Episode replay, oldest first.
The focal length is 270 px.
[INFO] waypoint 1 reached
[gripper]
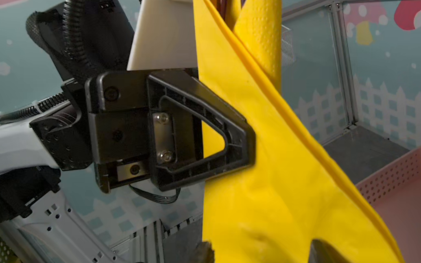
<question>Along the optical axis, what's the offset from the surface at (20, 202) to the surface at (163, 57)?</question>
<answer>approximately -26.7 centimeters</answer>
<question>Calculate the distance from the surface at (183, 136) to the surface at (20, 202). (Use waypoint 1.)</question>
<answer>approximately 38.4 centimeters</answer>
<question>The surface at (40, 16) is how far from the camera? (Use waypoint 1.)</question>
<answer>approximately 19.8 centimeters</answer>
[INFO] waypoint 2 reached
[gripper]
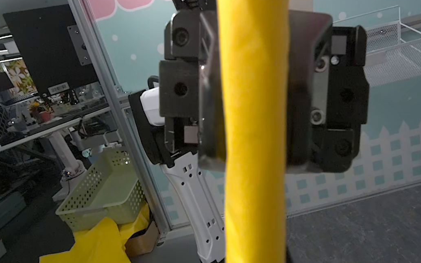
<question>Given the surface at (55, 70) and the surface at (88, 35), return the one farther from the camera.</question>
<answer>the surface at (55, 70)</answer>
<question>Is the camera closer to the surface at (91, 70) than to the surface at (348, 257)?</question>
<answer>nope</answer>
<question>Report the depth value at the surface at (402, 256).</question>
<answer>approximately 54.1 centimeters</answer>
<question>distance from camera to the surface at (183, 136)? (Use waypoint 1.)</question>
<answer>approximately 16.1 centimeters</answer>
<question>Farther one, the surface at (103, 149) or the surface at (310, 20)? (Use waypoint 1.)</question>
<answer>the surface at (310, 20)</answer>
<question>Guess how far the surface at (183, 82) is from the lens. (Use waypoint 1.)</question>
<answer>approximately 14.8 centimeters</answer>
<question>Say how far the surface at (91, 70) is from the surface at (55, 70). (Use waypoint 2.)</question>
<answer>approximately 9.2 centimeters</answer>
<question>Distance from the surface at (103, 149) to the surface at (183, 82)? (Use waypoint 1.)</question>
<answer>approximately 5.7 centimeters</answer>
